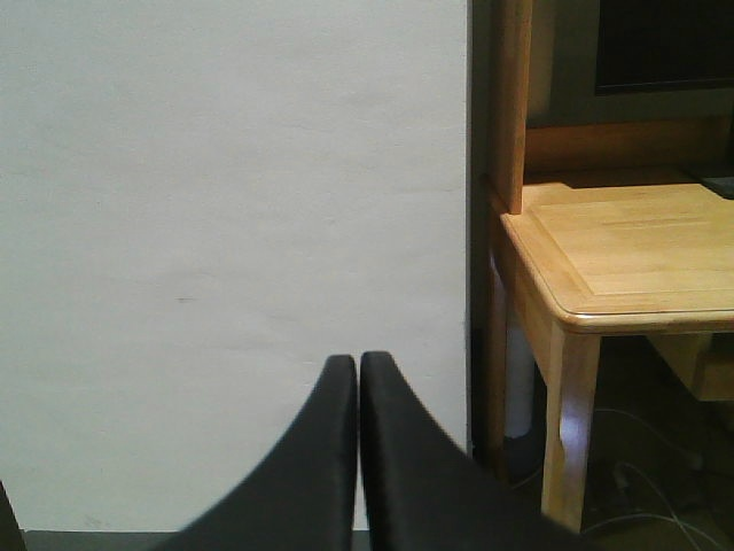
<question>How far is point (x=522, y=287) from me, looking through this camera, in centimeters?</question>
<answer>73.0 centimeters</answer>
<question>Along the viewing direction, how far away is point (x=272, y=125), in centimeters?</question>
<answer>79.2 centimeters</answer>
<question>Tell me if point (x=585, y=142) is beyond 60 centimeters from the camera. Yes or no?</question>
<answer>yes</answer>
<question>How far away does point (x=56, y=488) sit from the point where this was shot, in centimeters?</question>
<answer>108.8 centimeters</answer>
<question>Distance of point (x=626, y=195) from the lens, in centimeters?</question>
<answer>86.8 centimeters</answer>
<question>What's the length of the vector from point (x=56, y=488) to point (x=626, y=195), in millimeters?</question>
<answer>1133 millimeters</answer>
